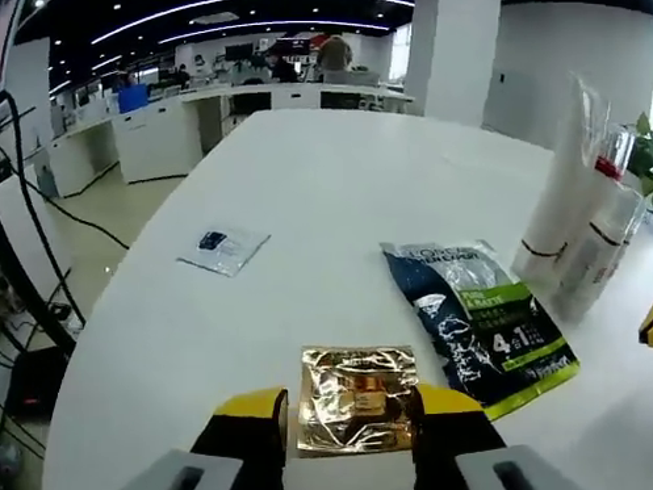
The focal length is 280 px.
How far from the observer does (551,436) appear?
89 millimetres

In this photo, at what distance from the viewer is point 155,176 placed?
215.8 centimetres

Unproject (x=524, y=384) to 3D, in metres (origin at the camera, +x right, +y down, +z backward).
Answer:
(0.118, 0.082, -0.119)

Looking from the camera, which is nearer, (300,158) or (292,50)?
(300,158)

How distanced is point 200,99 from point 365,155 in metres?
2.400

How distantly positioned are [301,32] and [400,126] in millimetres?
5072

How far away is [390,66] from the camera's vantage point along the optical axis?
4.273 meters

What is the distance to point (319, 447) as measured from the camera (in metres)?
0.101

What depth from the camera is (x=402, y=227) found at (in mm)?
257

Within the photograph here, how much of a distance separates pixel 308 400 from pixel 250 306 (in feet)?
0.243

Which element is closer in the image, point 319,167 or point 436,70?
point 319,167

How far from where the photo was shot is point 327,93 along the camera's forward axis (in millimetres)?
2262

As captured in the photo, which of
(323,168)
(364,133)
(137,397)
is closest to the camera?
(137,397)

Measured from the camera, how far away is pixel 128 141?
1919 millimetres

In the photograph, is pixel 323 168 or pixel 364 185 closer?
pixel 364 185

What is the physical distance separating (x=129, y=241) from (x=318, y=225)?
1.699 metres

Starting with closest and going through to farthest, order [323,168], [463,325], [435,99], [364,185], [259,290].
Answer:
1. [463,325]
2. [259,290]
3. [364,185]
4. [323,168]
5. [435,99]

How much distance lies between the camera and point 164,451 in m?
0.089

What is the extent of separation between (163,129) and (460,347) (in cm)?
255.2

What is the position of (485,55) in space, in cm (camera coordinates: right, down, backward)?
(145.7, -184.4, -186.0)

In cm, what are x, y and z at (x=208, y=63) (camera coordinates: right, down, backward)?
(-215.9, -327.5, -388.2)

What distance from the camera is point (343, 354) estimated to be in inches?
5.69

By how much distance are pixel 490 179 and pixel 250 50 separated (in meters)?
4.979
